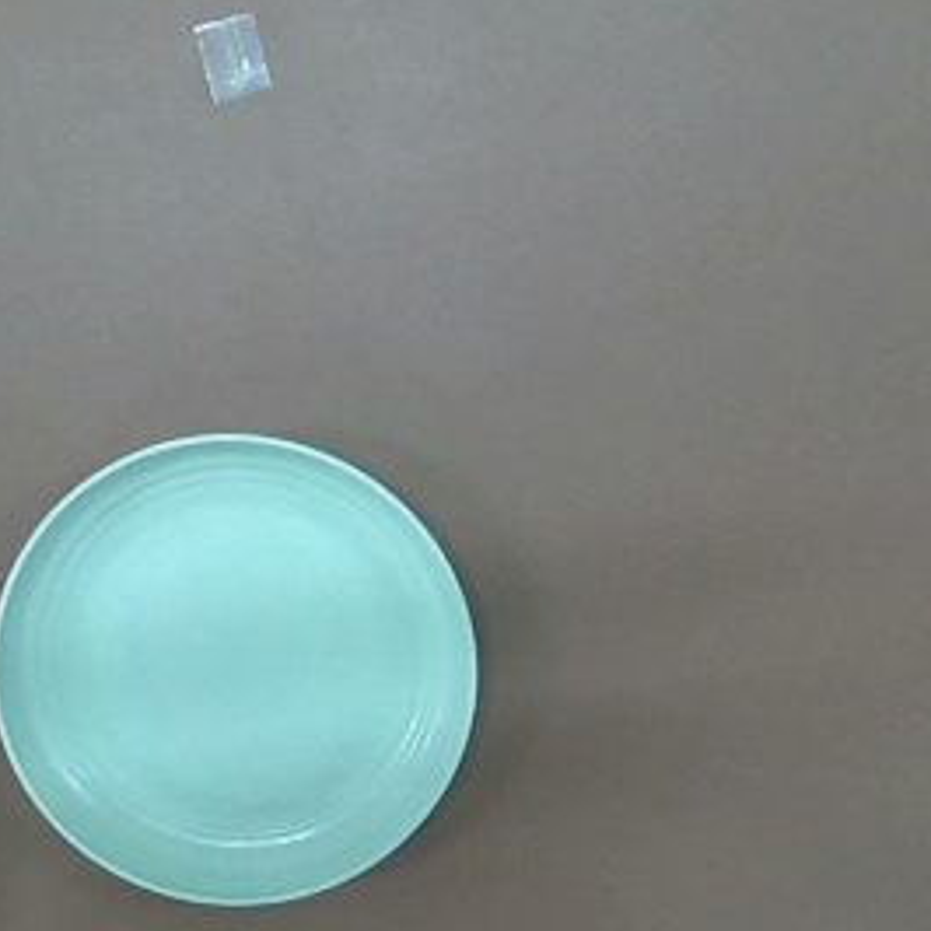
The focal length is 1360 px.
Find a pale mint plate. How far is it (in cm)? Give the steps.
Position in the image: (236, 663)
Endpoints: (234, 435), (234, 904)
Size in the image = 904 - 435 = 469 px
Real size: about 19.7 cm
Depth = focal length * real size / size in the image = 1360 * 19.7 / 469 = 57.1 cm
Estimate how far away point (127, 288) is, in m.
0.547
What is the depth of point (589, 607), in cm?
57.3
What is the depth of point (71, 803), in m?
0.567
